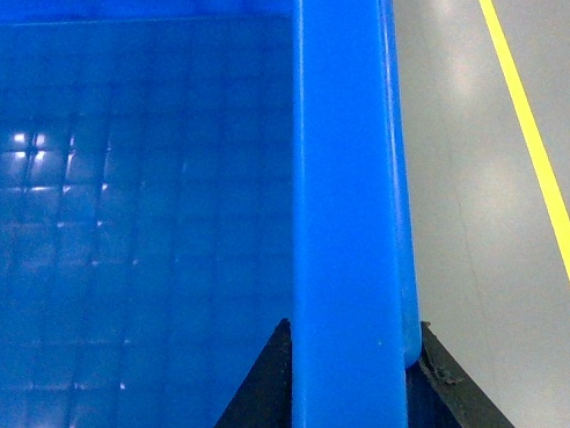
When the surface at (x=101, y=30) and the surface at (x=308, y=200) are compared by distance to the camera, the closer is the surface at (x=308, y=200).
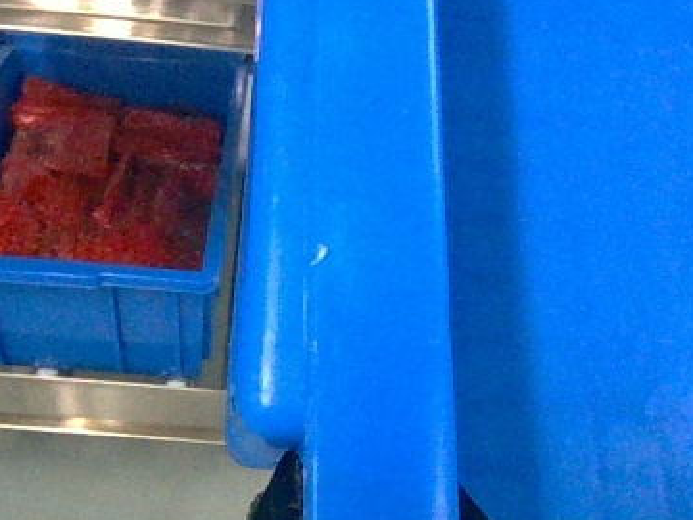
When the surface at (x=548, y=52) and the surface at (x=415, y=319) are compared by distance to the camera, the closer is the surface at (x=415, y=319).
